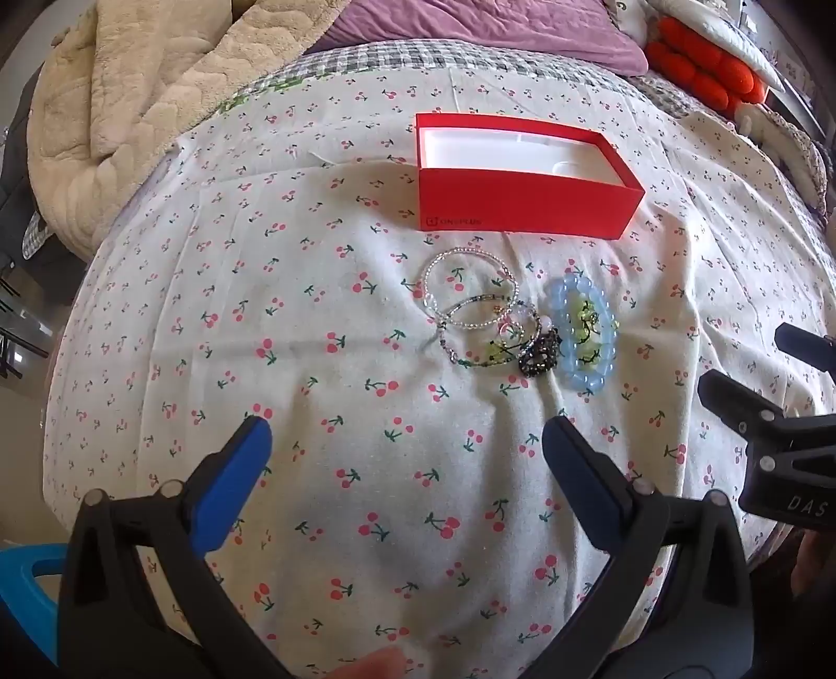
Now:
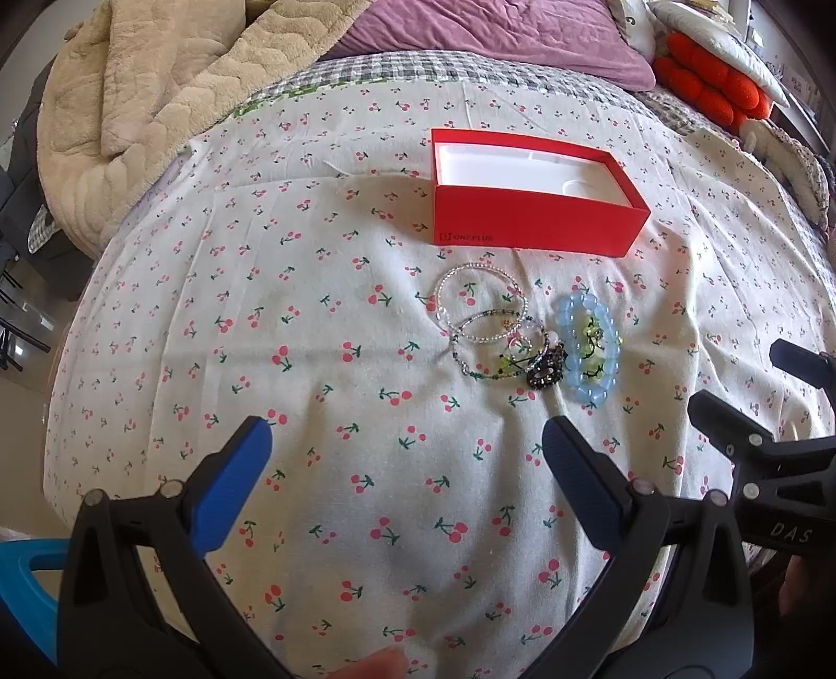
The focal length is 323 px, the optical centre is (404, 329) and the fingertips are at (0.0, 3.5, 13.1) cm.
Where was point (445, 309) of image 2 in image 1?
[432, 295]
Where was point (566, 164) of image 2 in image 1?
[556, 145]
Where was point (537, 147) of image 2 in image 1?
[526, 129]
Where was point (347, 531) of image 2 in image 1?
[334, 527]
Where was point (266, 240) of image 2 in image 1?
[251, 233]
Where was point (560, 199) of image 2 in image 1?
[550, 179]
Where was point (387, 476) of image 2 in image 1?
[374, 470]
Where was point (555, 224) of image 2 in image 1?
[546, 205]
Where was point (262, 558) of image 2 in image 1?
[249, 556]
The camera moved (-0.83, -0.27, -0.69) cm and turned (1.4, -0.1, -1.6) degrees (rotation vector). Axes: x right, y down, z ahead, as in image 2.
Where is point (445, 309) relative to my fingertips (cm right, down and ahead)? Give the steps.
In image 1: (432, 295)
Lens distortion: small
With the camera's turn undone = (432, 295) rotated by (-1.4, 0.1, 1.6) degrees = (433, 304)
Disparity in x = 433 - 445 = -12 px
Pixels from centre = 433 - 404 = 29 px
Depth = (focal length * move right - pixels from centre * move ahead) / disparity = (323 * (-0.83) - 29 * (-0.69)) / (-12) = (-268.09 - (-20.01)) / (-12) = -248.08 / (-12) = 20.7 cm
Right of the camera = (x - centre x) * depth / focal length = (445 - 404) * 20.7 / 323 = 2.6 cm
Down from the camera = (y - centre y) * depth / focal length = (309 - 329) * 20.7 / 323 = -1.3 cm
Offset = (right, down, depth) - fingertips = (2.6, -1.3, 20.7) - (0.0, 3.5, 13.1) = (2.6, -4.8, 7.6) cm
Between the fingers? no
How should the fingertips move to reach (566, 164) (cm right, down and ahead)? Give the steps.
In image 1: (556, 145)
Lens distortion: too large to triangulate
Depth by eye ~ 24.1 cm
Right of the camera ~ 14.9 cm
Down from the camera ~ -15.2 cm
Offset = (right, down, depth) - fingertips = (14.9, -15.2, 24.1) - (0.0, 3.5, 13.1) = (14.9, -18.7, 11.0) cm
Between the fingers? no
